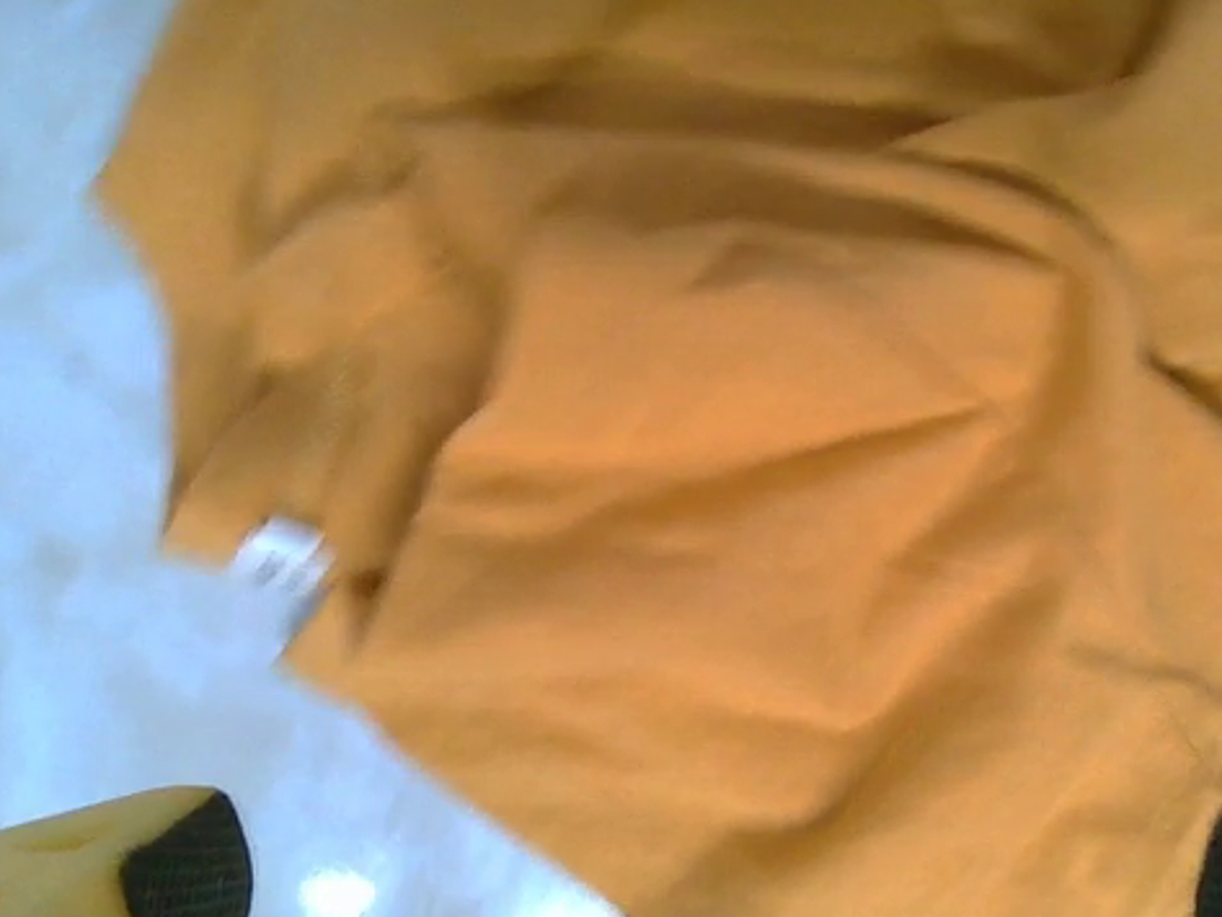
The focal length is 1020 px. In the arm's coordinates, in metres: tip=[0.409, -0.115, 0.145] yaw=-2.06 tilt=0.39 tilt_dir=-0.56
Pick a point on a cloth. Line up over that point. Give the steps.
Cloth: at (882, 344)
Going straight down, the gripper lands at: (705, 615)
Offset right in the picture ≈ 0.032 m
Offset up in the picture ≈ 0.052 m
Picture right, in the arm's axes = (cos(yaw), sin(yaw)) = (cos(-2.06), sin(-2.06)) = (-0.470, -0.883)
Picture up, in the arm's axes = (-sin(yaw), cos(yaw)) = (0.883, -0.470)
Move = offset right * picture right + offset up * picture up = 0.032 * (-0.470, -0.883) + 0.052 * (0.883, -0.470) = (0.031, -0.053) m
Target = tip + move = (0.409, -0.115) + (0.031, -0.053) = (0.440, -0.168) m
Length of the move = sqrt(0.031^2 + (-0.053)^2) = 0.061 m
Lined up before the move (within 0.02 m)? 0.061 >= 0.02, so no
